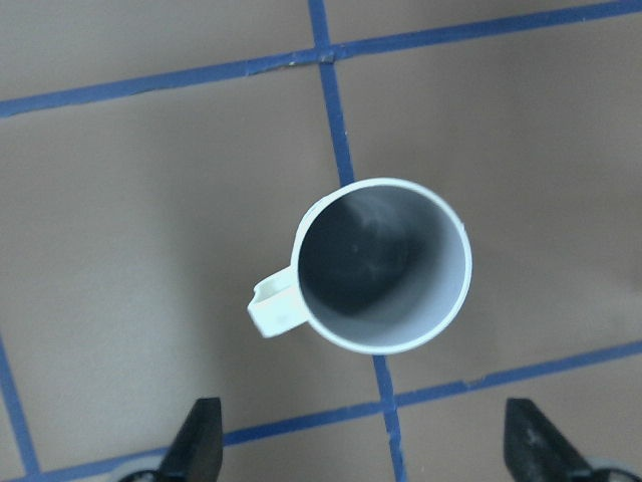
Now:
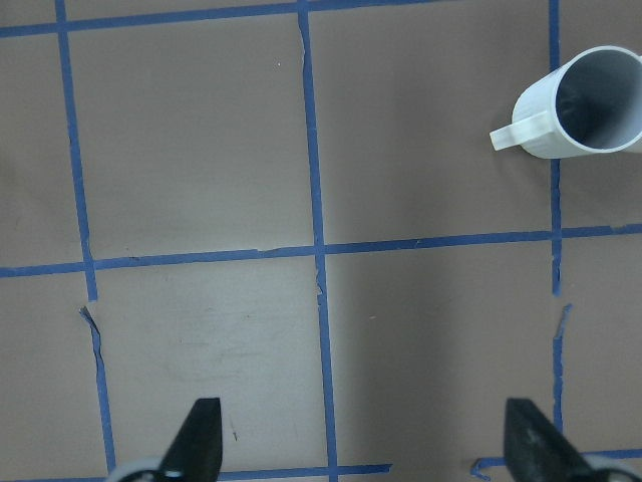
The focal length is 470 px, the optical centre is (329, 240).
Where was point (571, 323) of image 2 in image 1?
out of view
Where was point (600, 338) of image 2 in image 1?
out of view
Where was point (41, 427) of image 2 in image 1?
out of view
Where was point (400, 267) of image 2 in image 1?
out of view
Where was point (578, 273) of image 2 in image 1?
[428, 450]
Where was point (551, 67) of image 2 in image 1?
[343, 179]
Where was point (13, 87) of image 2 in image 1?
out of view
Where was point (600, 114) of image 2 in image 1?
[416, 243]
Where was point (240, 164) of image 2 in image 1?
out of view
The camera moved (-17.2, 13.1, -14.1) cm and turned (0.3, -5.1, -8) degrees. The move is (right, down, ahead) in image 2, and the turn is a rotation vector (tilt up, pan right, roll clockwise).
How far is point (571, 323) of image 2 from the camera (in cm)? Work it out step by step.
In image 1: out of view, so can't triangulate
Estimated depth ≈ 48.0 cm
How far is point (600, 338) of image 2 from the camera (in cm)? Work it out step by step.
In image 1: out of view, so can't triangulate
Estimated depth ≈ 48.1 cm
